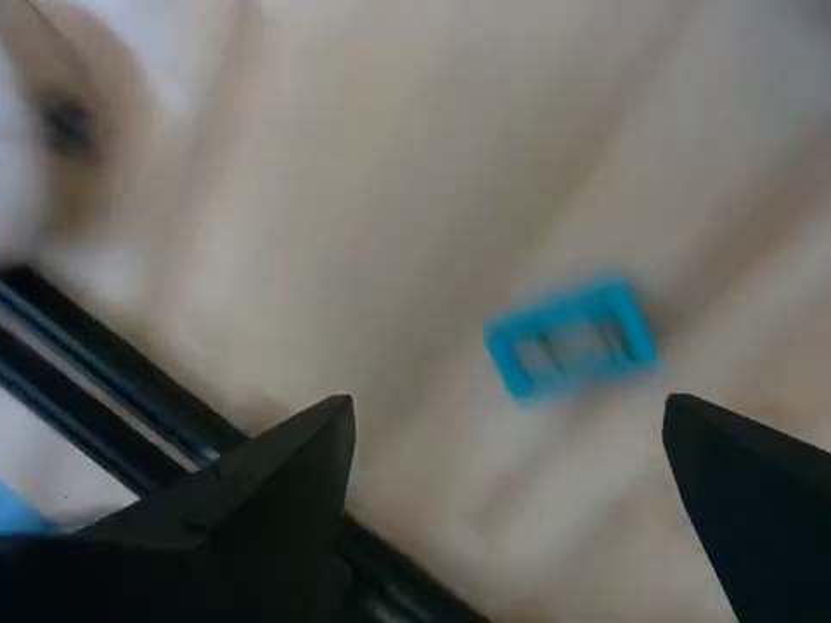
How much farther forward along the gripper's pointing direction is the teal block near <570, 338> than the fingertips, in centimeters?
approx. 11.6cm

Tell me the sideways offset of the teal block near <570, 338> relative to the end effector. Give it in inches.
right: 1.4in

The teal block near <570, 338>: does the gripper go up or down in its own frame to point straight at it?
down

